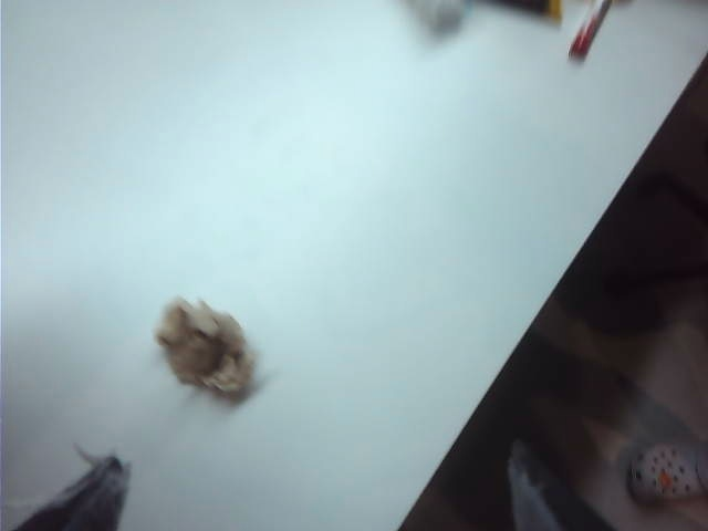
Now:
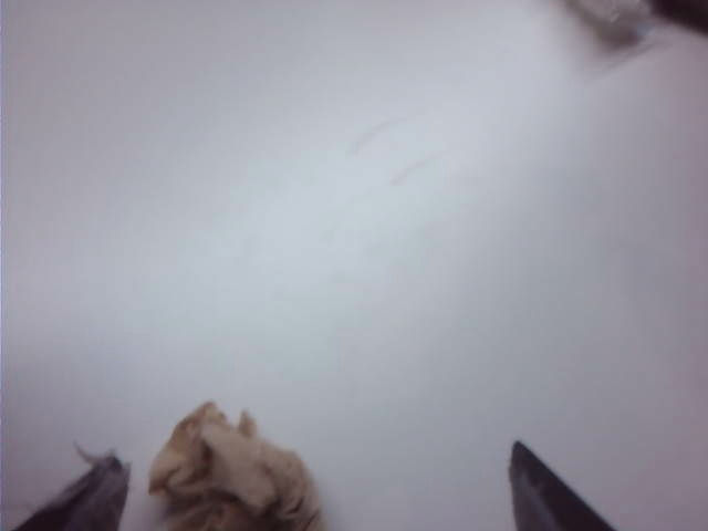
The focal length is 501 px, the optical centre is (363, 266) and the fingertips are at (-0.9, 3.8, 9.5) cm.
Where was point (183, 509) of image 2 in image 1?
[174, 347]
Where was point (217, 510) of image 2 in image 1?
[192, 341]
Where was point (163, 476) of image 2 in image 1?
[160, 332]
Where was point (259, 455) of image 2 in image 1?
[208, 312]
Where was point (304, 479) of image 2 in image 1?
[234, 324]
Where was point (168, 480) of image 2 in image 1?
[164, 334]
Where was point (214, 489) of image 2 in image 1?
[188, 329]
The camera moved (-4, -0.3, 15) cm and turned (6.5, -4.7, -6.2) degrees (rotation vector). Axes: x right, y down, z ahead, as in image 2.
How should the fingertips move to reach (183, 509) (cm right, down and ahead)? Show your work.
Match in image 1: (174, 347)
Lens distortion: small
Without the rotation = (174, 347) rotated by (-6.5, 4.7, 6.2) degrees = (205, 385)
Disparity in y = 385 - 509 = -124 px
Pixels from centre = 385 - 266 = 119 px
Depth = (focal length · move down - pixels from centre · move ahead) / disparity = (501 · (-0.3) - 119 · 15) / (-124) = (-150.3 - 1785) / (-124) = -1935.3 / (-124) = 15.6 cm
Right of the camera = (x - centre x) · depth / focal length = (183 - 363) · 15.6 / 501 = -5.6 cm
Down from the camera = (y - centre y) · depth / focal length = (509 - 266) · 15.6 / 501 = 7.6 cm
Offset = (right, down, depth) - fingertips = (-5.6, 7.6, 15.6) - (-0.9, 3.8, 9.5) = (-4.7, 3.8, 6.1) cm
Would closing now pinch that exact spot? no
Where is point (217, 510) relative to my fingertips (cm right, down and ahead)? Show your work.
Match in image 1: (192, 341)
Lens distortion: small
Without the rotation = (192, 341) rotated by (-6.5, 4.7, 6.2) degrees = (224, 381)
Disparity in y = 381 - 510 = -129 px
Pixels from centre = 381 - 266 = 115 px
Depth = (focal length · move down - pixels from centre · move ahead) / disparity = (501 · (-0.3) - 115 · 15) / (-129) = (-150.3 - 1725) / (-129) = -1875.3 / (-129) = 14.5 cm
Right of the camera = (x - centre x) · depth / focal length = (217 - 363) · 14.5 / 501 = -4.2 cm
Down from the camera = (y - centre y) · depth / focal length = (510 - 266) · 14.5 / 501 = 7.1 cm
Offset = (right, down, depth) - fingertips = (-4.2, 7.1, 14.5) - (-0.9, 3.8, 9.5) = (-3.3, 3.3, 5.0) cm
Would closing now pinch that exact spot? no
